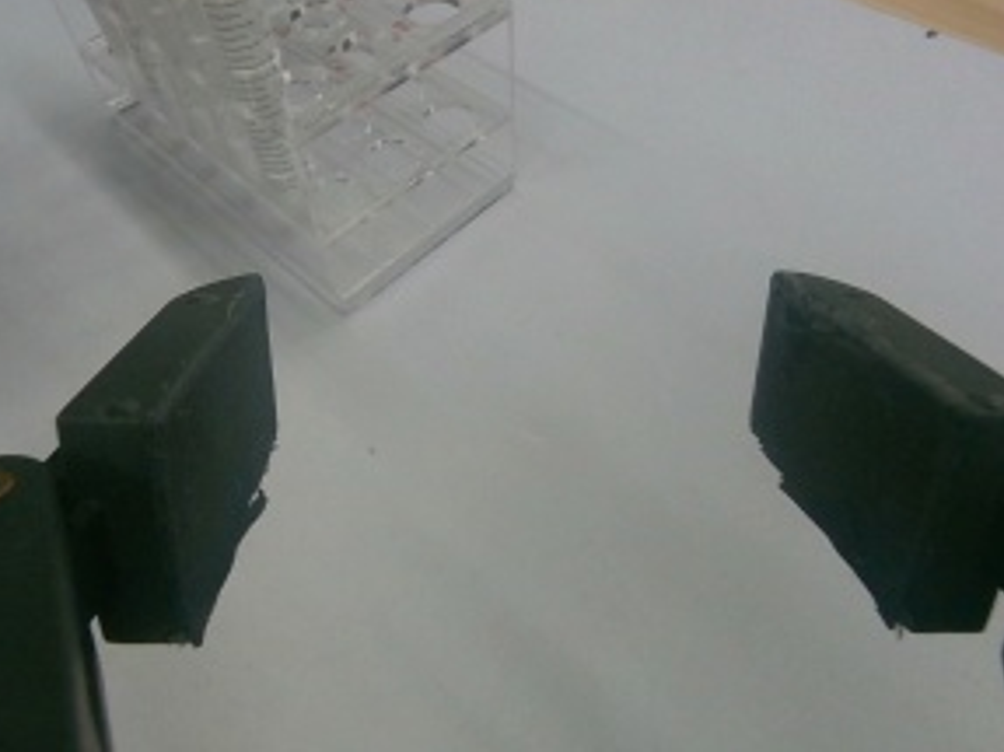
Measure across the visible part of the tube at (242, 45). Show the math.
Actual span ≈ 1.5 cm
Endpoints: (220, 54), (272, 33)
Span in the image = √((272 - 220)² + (54 - 33)²) = 56 px
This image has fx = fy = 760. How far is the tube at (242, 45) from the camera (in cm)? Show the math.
Depth = focal length · actual span / span in the image = 760 · 1.5 / 56 = 20.4 cm
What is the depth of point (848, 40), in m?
0.311
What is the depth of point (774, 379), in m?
0.096
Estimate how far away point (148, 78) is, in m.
0.262
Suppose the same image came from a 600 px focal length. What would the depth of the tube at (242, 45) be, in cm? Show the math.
Depth = focal length · actual span / span in the image = 600 · 1.5 / 56 = 16.1 cm
